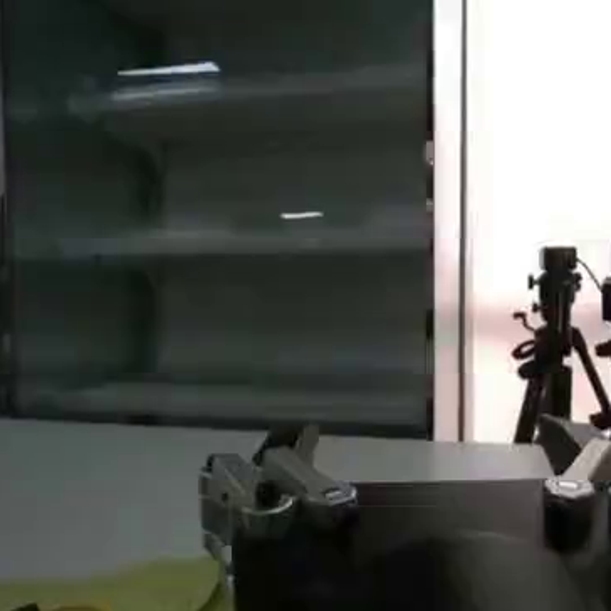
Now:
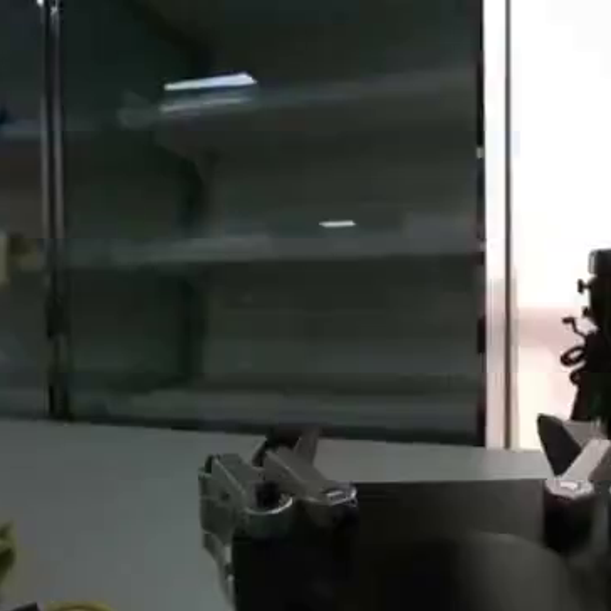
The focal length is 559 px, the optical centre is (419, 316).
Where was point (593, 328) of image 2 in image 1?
[543, 323]
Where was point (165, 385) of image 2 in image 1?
[116, 378]
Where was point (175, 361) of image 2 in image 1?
[127, 354]
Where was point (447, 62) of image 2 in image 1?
[399, 61]
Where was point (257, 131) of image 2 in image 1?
[211, 123]
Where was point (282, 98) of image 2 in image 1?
[239, 90]
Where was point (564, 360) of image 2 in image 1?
[516, 354]
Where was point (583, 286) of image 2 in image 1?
[533, 282]
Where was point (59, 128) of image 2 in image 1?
[2, 114]
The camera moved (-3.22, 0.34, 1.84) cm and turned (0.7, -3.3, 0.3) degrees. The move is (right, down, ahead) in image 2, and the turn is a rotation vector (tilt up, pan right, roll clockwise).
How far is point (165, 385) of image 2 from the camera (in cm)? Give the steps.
Match in image 1: (116, 378)
Lens distortion: small
Corrected for the turn = (116, 378) rotated by (-0.7, 3.3, -0.3) degrees = (156, 385)
Shift in x = 156 - 165 = -9 px, too small to triangulate
Estimated depth ≈ 152.2 cm
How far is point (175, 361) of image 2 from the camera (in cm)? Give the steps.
Match in image 1: (127, 354)
Lens distortion: small
Corrected for the turn = (127, 354) rotated by (-0.7, 3.3, -0.3) degrees = (167, 361)
Shift in x = 167 - 175 = -8 px, too small to triangulate
Estimated depth ≈ 158.5 cm
